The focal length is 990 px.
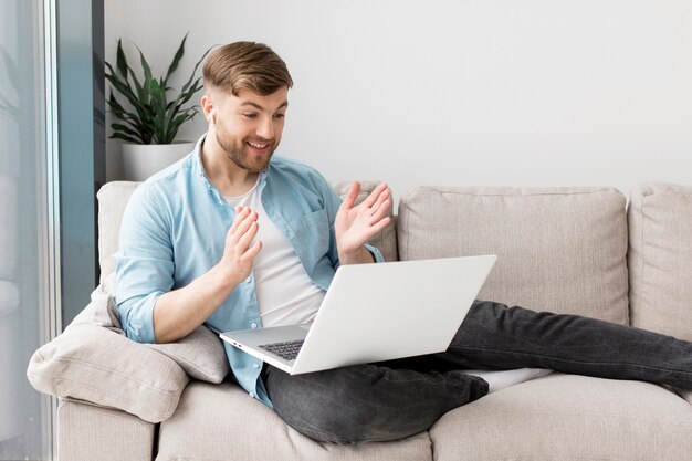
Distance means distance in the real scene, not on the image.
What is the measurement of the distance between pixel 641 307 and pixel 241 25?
1.58 m

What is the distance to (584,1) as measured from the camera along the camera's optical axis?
10.6 ft

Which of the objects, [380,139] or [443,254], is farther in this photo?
[380,139]

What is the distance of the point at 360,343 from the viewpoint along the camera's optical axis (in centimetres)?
197

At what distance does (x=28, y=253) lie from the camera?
9.23ft

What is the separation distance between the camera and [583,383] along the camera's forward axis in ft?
7.47

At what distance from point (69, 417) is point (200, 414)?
26 centimetres

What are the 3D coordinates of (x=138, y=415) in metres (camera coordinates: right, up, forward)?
(-0.42, -0.37, 2.00)

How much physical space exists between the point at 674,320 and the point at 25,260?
178 cm

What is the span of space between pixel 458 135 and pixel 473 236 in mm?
730

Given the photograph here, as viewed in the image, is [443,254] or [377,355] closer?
[377,355]

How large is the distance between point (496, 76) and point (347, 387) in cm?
162

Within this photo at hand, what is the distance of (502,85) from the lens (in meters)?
3.30

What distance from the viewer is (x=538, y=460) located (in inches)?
80.6

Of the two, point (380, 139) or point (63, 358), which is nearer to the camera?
point (63, 358)

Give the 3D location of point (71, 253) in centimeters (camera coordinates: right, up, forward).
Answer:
(-83, -7, 302)

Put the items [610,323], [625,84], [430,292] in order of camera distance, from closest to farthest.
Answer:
1. [430,292]
2. [610,323]
3. [625,84]

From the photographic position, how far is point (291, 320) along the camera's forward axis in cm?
231

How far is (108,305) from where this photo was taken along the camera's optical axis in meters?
2.22

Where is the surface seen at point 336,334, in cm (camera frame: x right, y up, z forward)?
(-2, -20, 190)

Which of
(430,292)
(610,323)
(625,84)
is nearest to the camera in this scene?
(430,292)

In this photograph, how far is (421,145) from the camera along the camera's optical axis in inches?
132

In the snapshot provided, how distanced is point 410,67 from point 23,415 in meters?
1.63
